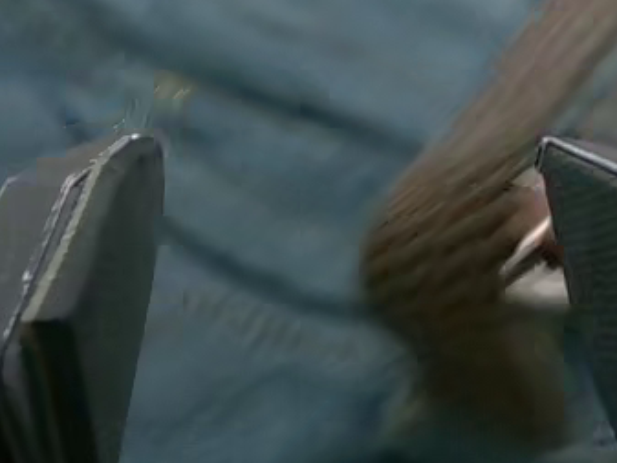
The point at [447, 6] appears at a camera distance of 0.359 metres.
The point at [242, 321] appears at a camera distance of 0.214 metres.
The point at [237, 165] appears at a camera distance of 0.253 metres.
The point at [293, 222] appears at a camera distance of 0.239 metres.
The point at [205, 432] appears at a camera distance of 0.188 metres.
The point at [59, 187] appears at a camera distance of 0.071 metres.
